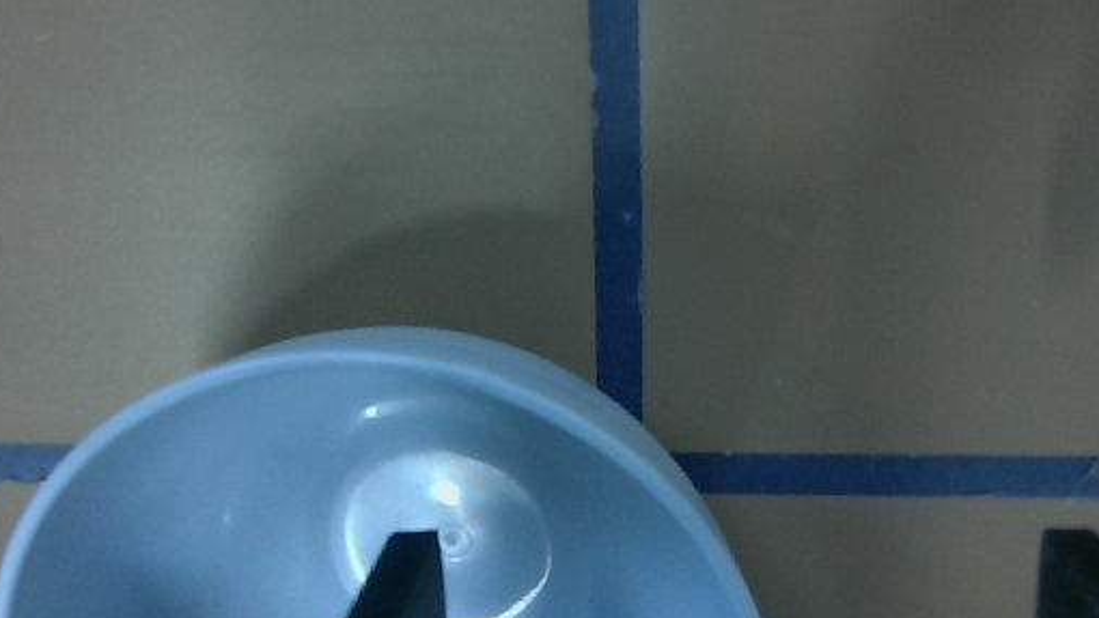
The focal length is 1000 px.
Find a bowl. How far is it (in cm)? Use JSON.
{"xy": [192, 569], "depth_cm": 20.8}
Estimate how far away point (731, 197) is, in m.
0.21
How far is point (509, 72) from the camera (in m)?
0.20
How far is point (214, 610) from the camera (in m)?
0.21
